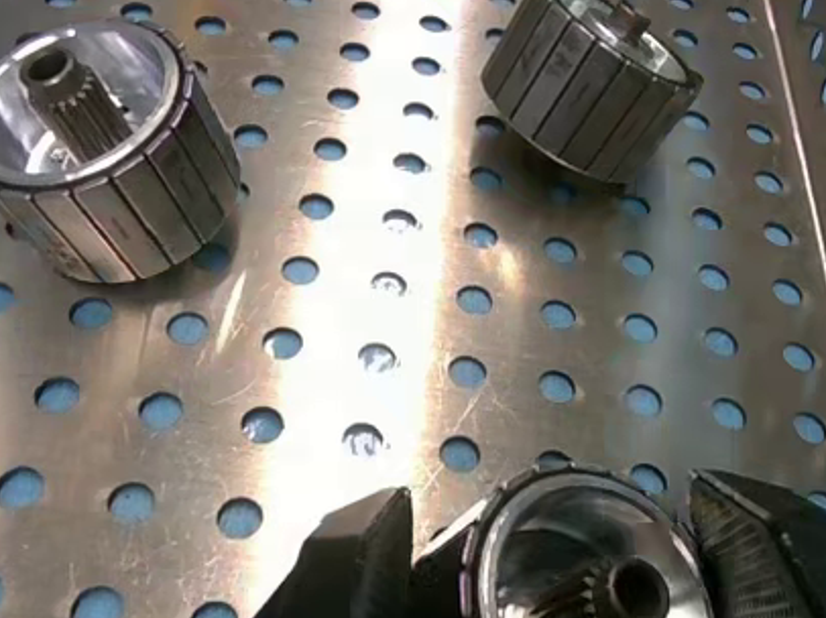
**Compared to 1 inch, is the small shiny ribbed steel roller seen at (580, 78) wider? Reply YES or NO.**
YES

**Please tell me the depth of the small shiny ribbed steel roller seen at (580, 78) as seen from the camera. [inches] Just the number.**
5.7

